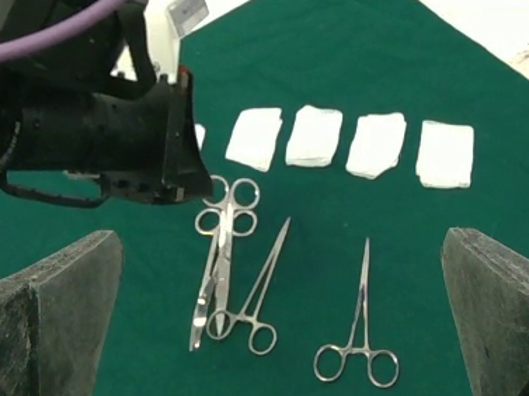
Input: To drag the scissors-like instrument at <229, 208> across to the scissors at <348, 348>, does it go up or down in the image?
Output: down
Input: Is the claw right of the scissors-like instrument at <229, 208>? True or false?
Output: true
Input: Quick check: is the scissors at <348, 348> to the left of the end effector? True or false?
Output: false
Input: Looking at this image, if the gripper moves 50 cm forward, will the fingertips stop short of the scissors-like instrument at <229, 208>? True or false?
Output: false
